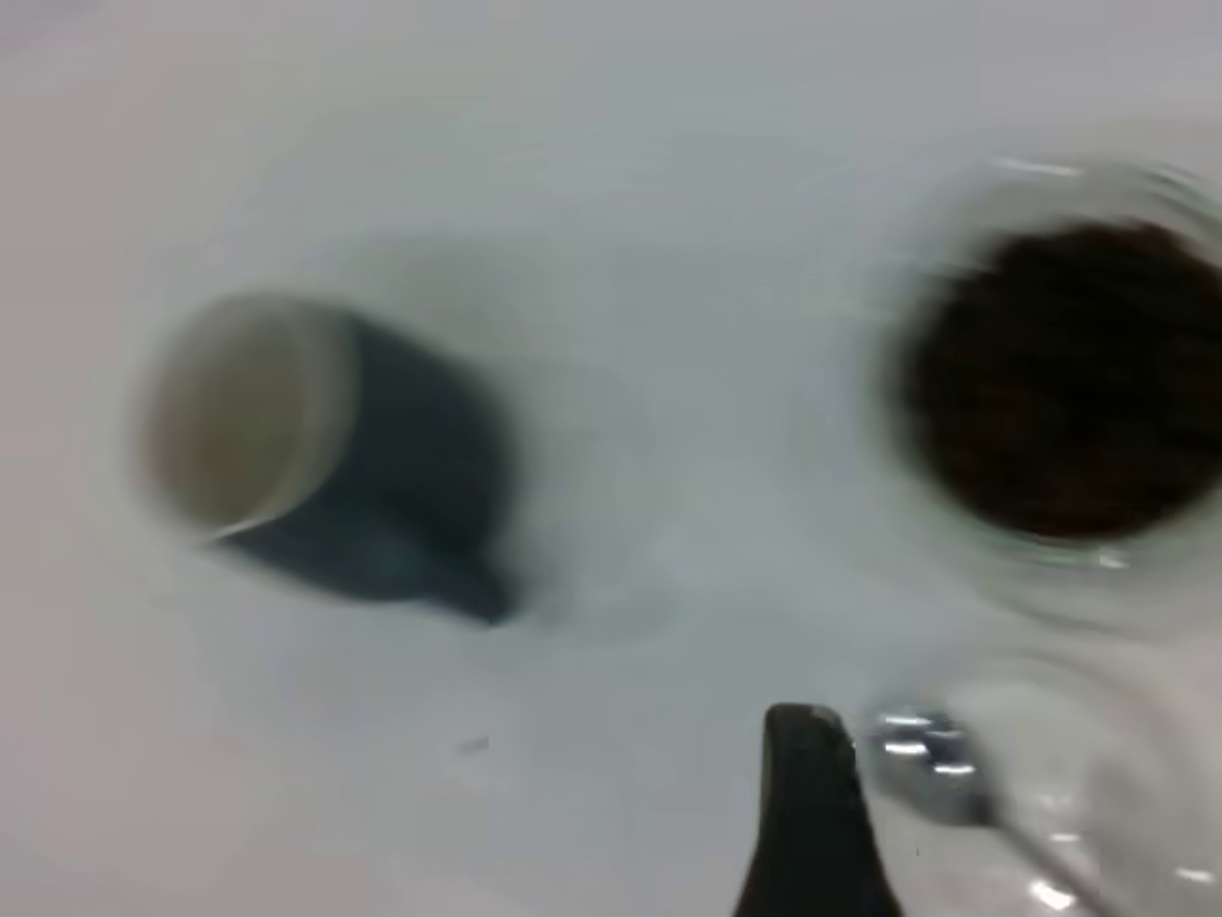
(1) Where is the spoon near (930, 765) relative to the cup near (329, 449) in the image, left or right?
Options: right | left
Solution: right
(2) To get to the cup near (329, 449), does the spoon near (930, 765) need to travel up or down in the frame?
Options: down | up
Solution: up
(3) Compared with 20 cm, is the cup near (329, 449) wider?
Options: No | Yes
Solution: No
